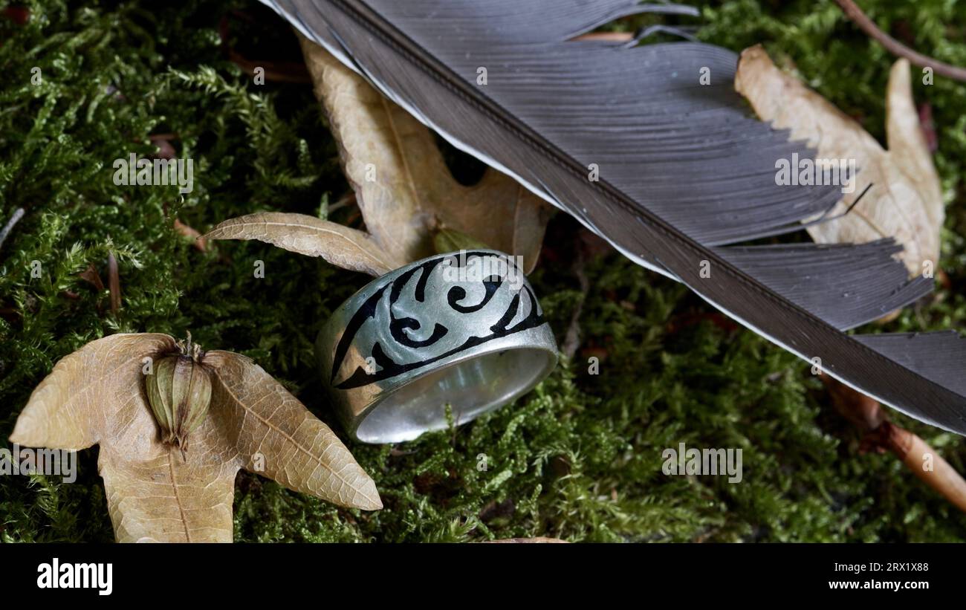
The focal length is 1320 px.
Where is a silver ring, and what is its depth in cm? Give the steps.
Location: (434, 347)
Opposite edges: (328, 387), (538, 304)
Span in the image = √((538 - 328)² + (387 - 304)²) = 226 px
True span ≈ 2.1 cm
Distance from the camera = focal length · true span / span in the image = 1320 · 2.1 / 226 = 12.3 cm
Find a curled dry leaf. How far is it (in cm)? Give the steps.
Location: (213, 447)
Opposite edges: (28, 406), (373, 484)
Span in the image = √((373 - 28)² + (484 - 406)²) = 354 px
True span ≈ 3.1 cm
Distance from the camera = focal length · true span / span in the image = 1320 · 3.1 / 354 = 11.6 cm
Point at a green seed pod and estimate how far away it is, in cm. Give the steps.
Location: (180, 393)
Opposite edges: (174, 444), (189, 334)
Span in the image = √((189 - 174)² + (444 - 334)²) = 111 px
True span ≈ 1.0 cm
Distance from the camera = focal length · true span / span in the image = 1320 · 1.0 / 111 = 11.9 cm
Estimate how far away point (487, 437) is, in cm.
13.5
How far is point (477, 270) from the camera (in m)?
0.124
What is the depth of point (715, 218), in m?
0.135
